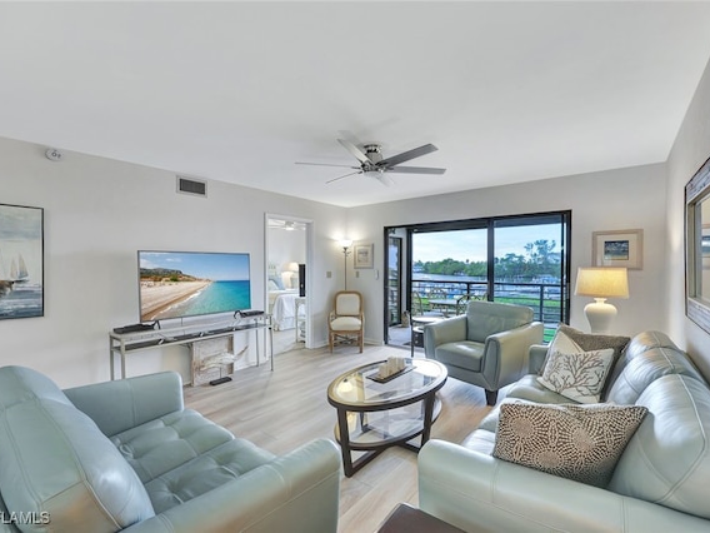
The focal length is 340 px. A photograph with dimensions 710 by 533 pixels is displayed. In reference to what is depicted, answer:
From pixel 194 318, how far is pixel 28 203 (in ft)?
5.80

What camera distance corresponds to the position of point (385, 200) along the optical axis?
5.38 metres

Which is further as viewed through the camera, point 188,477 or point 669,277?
point 669,277

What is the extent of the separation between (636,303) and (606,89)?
260 centimetres

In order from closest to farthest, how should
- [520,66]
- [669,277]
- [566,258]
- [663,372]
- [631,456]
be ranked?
[631,456]
[663,372]
[520,66]
[669,277]
[566,258]

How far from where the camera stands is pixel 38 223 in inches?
115

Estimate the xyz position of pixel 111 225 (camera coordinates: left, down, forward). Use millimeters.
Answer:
(2363, -394, 3355)

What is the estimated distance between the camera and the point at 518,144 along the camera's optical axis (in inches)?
113

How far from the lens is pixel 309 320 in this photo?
5361 millimetres

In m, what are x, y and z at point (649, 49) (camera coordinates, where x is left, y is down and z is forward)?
(-1.45, -1.06, 1.62)

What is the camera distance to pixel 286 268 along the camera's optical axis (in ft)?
27.9

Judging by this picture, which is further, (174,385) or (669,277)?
(669,277)

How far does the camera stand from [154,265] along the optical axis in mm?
3470

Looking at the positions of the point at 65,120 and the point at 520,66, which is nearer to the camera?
the point at 520,66

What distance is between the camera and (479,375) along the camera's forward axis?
121 inches

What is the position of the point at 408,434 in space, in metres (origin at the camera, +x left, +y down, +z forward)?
(-0.38, 1.21, 2.41)

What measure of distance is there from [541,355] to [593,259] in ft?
6.04

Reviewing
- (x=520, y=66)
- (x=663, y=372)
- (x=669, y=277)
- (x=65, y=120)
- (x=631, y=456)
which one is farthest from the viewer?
(x=669, y=277)

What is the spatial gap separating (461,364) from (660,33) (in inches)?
105

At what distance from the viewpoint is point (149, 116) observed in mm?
2404

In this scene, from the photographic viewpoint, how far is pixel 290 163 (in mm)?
3424

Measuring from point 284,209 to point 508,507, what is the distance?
14.5ft

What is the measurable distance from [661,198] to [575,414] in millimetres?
3484
